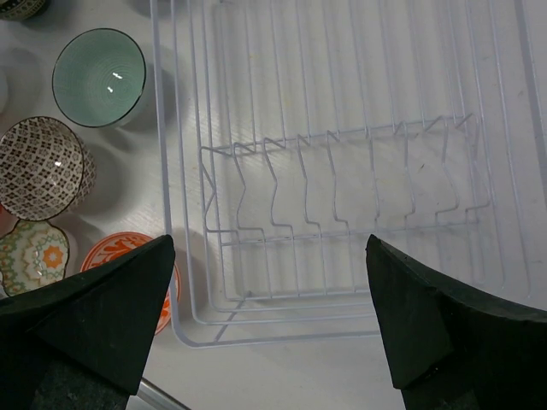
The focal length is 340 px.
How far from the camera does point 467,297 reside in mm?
83

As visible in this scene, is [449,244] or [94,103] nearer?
[449,244]

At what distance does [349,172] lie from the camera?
38.1cm

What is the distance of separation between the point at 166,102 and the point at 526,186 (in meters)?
0.42

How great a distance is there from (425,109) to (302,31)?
170mm

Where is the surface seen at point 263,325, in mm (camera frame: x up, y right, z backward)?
(-140, -19, -383)

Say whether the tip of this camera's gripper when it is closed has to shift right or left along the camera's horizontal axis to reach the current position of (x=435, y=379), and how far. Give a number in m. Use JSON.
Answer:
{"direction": "right", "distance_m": 0.044}

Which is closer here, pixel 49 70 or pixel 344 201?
pixel 344 201

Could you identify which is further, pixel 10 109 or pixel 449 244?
pixel 10 109

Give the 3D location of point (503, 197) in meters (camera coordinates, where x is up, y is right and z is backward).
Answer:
(0.006, 0.240, -0.357)

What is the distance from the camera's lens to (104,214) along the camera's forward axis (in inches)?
16.44

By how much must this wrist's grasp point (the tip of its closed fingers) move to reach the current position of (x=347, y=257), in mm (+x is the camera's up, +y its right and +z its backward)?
(-42, 80, -226)

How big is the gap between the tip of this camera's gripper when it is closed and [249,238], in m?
0.24

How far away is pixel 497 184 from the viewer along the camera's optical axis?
35.9 cm

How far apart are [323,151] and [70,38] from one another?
367 millimetres

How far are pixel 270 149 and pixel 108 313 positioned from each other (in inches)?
12.44

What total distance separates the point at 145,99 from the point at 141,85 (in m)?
0.03

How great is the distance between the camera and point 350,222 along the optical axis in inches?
14.85

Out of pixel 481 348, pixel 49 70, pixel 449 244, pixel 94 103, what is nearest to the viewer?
pixel 481 348

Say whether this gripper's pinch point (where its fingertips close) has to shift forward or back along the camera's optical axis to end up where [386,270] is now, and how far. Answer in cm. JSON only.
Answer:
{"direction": "back", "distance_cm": 2.8}

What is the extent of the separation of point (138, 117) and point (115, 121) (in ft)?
0.21

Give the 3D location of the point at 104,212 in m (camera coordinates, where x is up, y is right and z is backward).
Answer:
(-0.011, -0.220, -0.418)

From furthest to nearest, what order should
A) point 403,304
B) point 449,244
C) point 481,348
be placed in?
1. point 449,244
2. point 403,304
3. point 481,348

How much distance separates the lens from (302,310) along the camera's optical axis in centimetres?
37.9

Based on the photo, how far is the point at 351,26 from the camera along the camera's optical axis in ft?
1.28

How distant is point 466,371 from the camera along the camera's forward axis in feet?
0.23

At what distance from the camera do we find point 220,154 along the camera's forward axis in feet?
1.32
